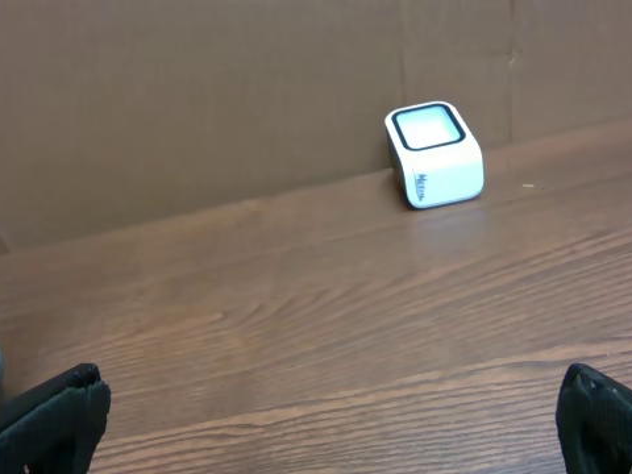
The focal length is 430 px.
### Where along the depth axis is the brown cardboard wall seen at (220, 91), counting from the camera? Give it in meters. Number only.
0.569

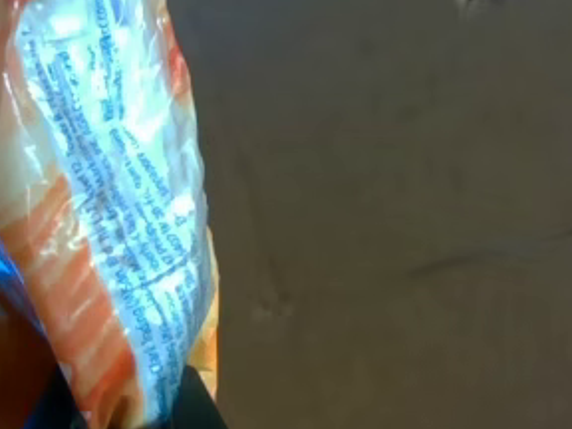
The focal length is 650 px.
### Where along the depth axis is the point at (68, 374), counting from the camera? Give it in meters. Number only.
0.068

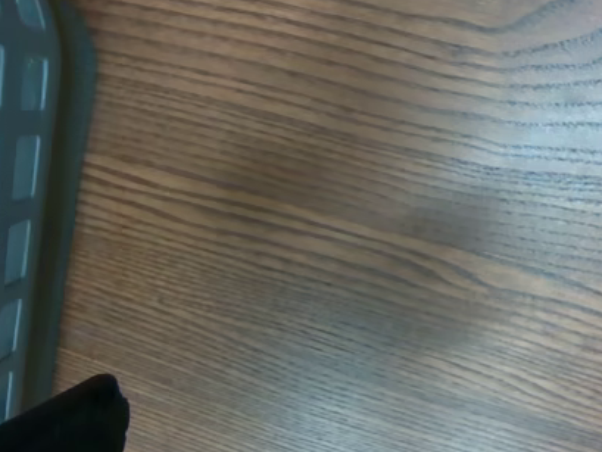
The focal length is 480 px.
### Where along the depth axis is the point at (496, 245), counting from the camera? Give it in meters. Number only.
0.212

